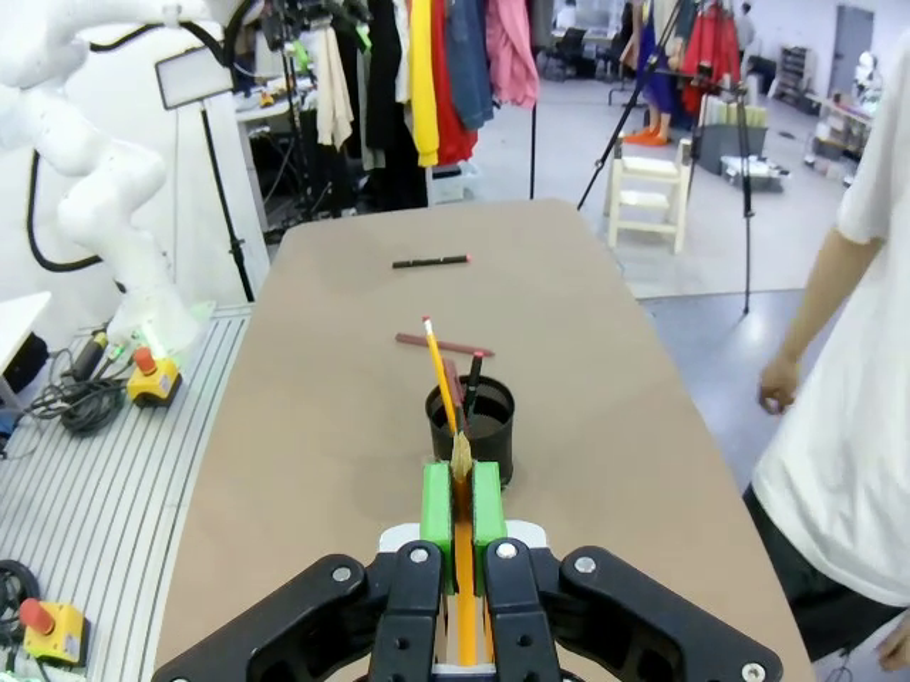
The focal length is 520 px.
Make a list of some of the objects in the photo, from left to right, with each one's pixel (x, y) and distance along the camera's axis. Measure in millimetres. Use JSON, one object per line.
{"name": "black tripod", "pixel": [283, 22], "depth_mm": 550}
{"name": "yellow garment", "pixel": [423, 100], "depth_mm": 1741}
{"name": "red dress", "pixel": [457, 144], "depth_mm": 1920}
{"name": "denim jacket", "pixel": [465, 40], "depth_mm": 1665}
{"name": "black pen cup", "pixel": [491, 422], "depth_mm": 524}
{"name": "pink shirt", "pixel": [514, 71], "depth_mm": 1904}
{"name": "white step stool", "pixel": [676, 175], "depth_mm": 2662}
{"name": "red dress", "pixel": [713, 41], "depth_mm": 2950}

